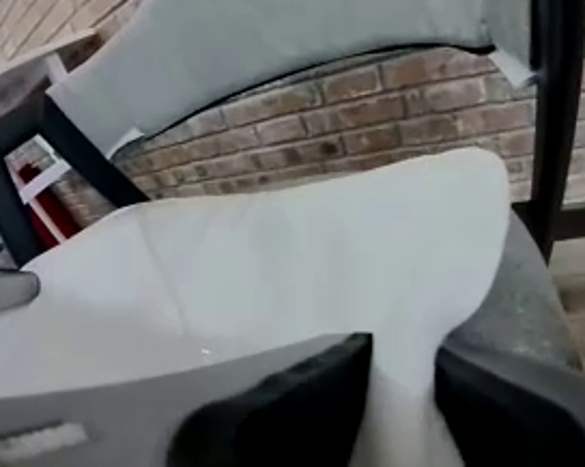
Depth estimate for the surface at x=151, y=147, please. 88.2 centimetres
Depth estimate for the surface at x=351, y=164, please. 66.2 centimetres
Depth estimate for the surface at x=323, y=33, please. 30.5 centimetres
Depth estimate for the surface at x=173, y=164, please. 89.4 centimetres
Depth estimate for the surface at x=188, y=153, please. 83.8 centimetres
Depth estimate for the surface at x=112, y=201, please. 40.7 centimetres
